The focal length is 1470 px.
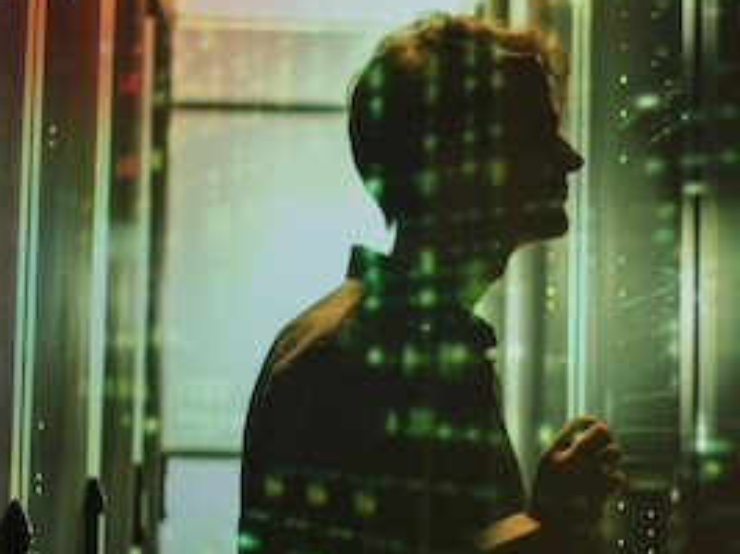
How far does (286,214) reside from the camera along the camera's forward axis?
12.9 feet

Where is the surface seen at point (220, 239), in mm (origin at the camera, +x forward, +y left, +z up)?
(3938, 388, 98)

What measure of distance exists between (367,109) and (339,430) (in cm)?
36

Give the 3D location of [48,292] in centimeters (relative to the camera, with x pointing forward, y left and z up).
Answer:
(189, 39, -2)

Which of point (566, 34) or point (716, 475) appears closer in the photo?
point (716, 475)

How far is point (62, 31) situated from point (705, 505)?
1.17 meters

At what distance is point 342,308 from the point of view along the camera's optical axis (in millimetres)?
1508

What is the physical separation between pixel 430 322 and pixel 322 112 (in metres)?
2.60

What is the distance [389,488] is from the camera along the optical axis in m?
1.44

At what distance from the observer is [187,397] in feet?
13.1

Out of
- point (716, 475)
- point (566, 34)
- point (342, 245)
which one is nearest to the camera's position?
point (716, 475)

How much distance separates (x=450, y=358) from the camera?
58.5 inches

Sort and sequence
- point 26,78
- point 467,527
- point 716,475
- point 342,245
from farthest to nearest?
point 342,245 → point 26,78 → point 467,527 → point 716,475

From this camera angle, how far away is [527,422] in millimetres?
2593

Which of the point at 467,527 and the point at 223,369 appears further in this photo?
the point at 223,369

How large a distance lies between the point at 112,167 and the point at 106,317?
28 cm

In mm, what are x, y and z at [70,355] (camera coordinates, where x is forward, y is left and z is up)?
(2128, 416, -111)

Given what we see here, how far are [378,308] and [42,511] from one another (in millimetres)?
636

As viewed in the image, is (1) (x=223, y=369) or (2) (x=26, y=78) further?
(1) (x=223, y=369)

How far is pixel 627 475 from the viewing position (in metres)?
1.50

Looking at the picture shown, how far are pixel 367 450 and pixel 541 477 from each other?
173 millimetres

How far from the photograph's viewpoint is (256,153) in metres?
4.00

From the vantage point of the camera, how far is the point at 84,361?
230 cm
